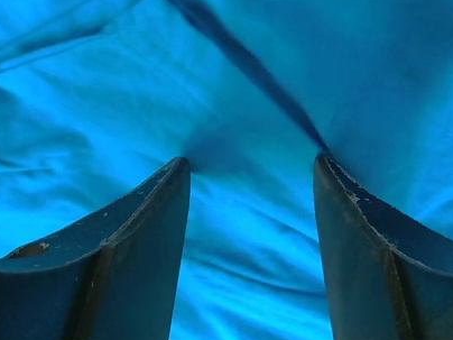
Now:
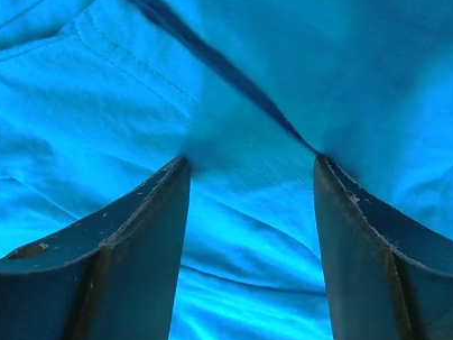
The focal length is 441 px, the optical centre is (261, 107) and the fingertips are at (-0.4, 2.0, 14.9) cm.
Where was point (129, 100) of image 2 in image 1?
[162, 100]
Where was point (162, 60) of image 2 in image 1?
[197, 62]
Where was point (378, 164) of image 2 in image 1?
[405, 174]
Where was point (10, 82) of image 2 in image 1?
[51, 79]
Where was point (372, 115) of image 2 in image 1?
[402, 123]
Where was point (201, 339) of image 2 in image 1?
[221, 338]
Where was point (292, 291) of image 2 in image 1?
[316, 294]
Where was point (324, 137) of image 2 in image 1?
[351, 144]
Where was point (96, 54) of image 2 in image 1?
[136, 53]
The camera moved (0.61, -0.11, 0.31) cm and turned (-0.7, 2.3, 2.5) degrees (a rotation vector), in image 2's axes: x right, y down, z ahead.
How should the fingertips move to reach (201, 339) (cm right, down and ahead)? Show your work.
Match in image 1: (221, 338)
Lens distortion: small, but the shift is too small to rely on once the turn is undone
Depth ≈ 21.2 cm
Right of the camera = (x - centre x) · depth / focal length = (201 - 261) · 21.2 / 441 = -2.9 cm
Down from the camera = (y - centre y) · depth / focal length = (339 - 107) · 21.2 / 441 = 11.2 cm
From the fingertips = (right, down, depth) - fingertips = (-2.9, 11.2, 21.2) - (-0.4, 2.0, 14.9) = (-2.5, 9.2, 6.3) cm
Between the fingers? no
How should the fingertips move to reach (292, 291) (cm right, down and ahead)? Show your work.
Match in image 1: (316, 294)
Lens distortion: small
With the camera's turn undone = (316, 294) rotated by (0.7, -2.3, -2.5) degrees = (306, 285)
Disparity in x = 306 - 292 = 14 px
Pixels from centre = 306 - 261 = 45 px
Depth = (focal length · move right - pixels from centre · move ahead) / disparity = (441 · 0.61 - 45 · 0.31) / 14 = (269.01 - 13.95) / 14 = 255.06 / 14 = 18.2 cm
Right of the camera = (x - centre x) · depth / focal length = (292 - 261) · 18.2 / 441 = 1.3 cm
Down from the camera = (y - centre y) · depth / focal length = (291 - 107) · 18.2 / 441 = 7.6 cm
From the fingertips = (right, down, depth) - fingertips = (1.3, 7.6, 18.2) - (-0.4, 2.0, 14.9) = (1.7, 5.6, 3.3) cm
Between the fingers? no
